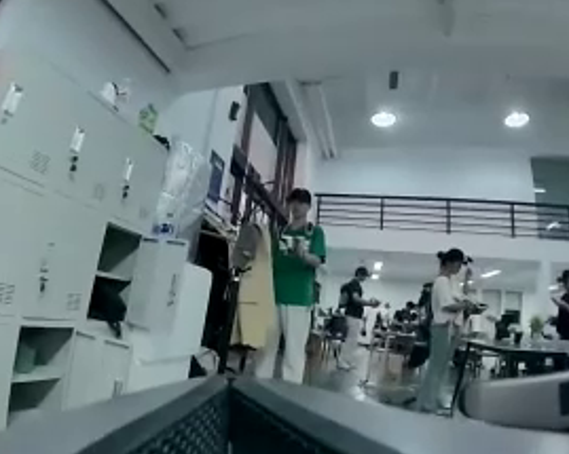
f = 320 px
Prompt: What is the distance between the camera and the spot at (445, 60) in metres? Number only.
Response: 1.79

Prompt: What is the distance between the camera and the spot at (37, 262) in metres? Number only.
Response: 0.86

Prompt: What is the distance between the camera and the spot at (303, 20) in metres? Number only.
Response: 1.90

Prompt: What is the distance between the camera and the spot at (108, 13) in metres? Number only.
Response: 1.54

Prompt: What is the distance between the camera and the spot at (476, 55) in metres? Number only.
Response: 1.73

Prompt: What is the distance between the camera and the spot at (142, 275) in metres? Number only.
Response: 1.37

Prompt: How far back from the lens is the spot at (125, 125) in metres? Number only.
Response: 1.24

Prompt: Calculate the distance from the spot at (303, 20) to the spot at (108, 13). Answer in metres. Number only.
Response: 1.24

